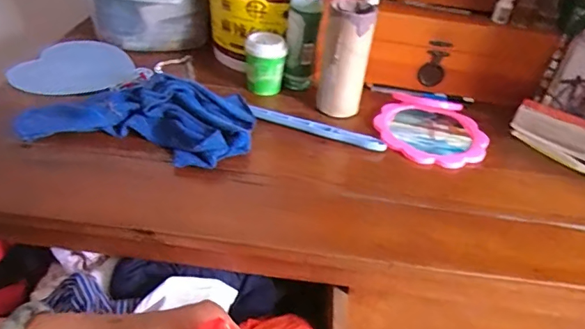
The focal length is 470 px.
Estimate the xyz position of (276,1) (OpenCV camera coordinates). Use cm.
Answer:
(-2.1, -22.3, 65.2)

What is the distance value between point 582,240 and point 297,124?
35.8 centimetres

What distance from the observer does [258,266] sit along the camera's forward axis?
0.478 metres

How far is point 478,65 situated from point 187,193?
1.544 ft

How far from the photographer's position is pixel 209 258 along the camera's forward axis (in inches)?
18.68

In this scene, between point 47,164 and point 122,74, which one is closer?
point 47,164

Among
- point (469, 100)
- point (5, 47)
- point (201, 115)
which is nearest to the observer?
point (201, 115)

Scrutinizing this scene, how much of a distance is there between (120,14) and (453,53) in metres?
0.502

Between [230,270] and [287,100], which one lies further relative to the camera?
[287,100]

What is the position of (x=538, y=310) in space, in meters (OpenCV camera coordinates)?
(0.256, 0.152, 0.485)

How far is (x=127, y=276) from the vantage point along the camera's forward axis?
1.596 ft

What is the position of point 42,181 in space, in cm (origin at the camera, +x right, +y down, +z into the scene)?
(-25.0, 1.7, 48.3)

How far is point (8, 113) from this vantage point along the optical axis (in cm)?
56.4

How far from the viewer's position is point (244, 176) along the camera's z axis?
54.8cm

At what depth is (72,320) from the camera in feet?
0.929

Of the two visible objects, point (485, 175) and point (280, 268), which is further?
point (485, 175)

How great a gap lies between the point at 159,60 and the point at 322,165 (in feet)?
1.062

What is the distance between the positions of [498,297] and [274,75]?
397mm

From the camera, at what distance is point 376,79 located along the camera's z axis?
717 mm

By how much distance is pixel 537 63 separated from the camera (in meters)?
0.683

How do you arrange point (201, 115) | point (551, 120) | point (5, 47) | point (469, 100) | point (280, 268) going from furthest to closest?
point (5, 47) > point (469, 100) > point (551, 120) > point (201, 115) > point (280, 268)

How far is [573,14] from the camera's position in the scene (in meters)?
0.647

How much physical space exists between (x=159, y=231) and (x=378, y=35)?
1.375 feet
